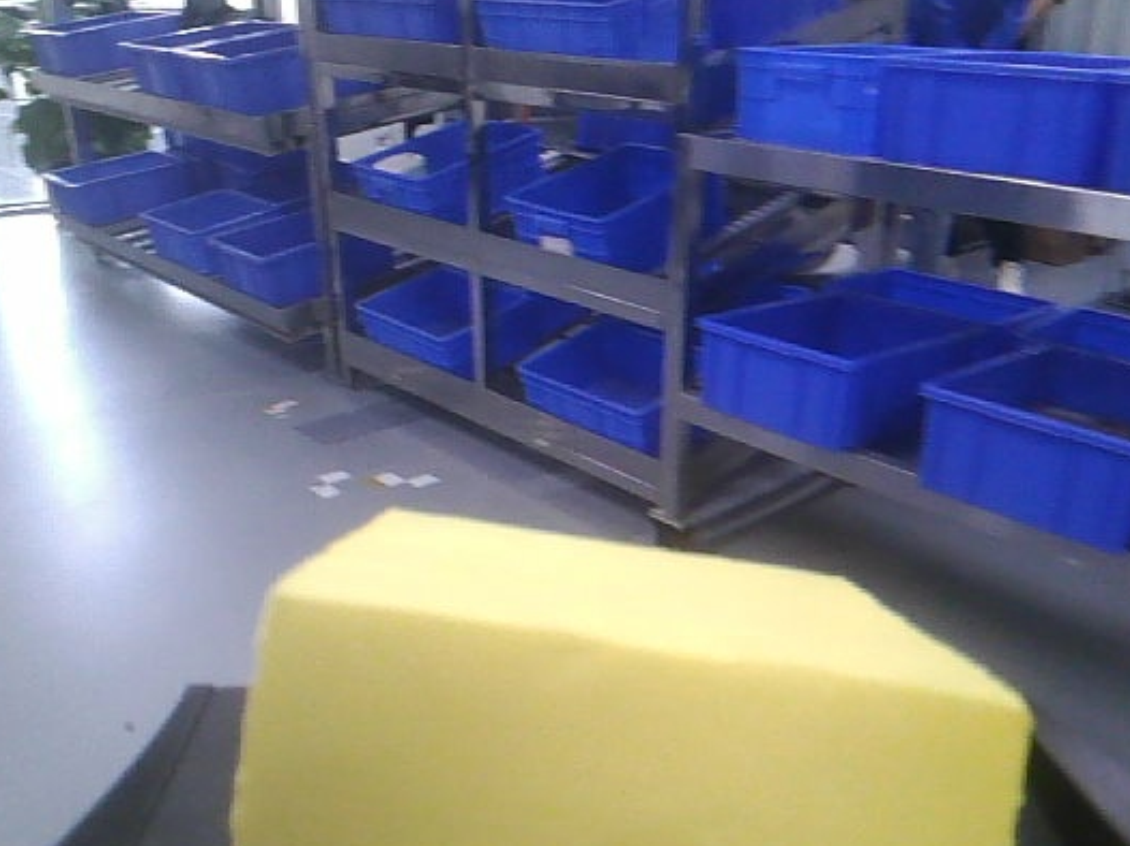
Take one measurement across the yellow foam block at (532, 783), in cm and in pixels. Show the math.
True span: about 6.0 cm
Opposite edges: (241, 755), (1015, 832)
Apparent span = sqrt((1015 - 241)^2 + (832 - 755)^2) = 778 px
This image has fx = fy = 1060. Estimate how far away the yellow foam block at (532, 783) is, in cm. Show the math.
Distance from the camera = focal length * true span / apparent span = 1060 * 6.0 / 778 = 8.2 cm
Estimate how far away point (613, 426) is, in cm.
236.0
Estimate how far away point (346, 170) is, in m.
2.939
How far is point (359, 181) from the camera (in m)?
2.840
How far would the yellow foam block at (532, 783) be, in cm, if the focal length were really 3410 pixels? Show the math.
Distance from the camera = focal length * true span / apparent span = 3410 * 6.0 / 778 = 26.3 cm
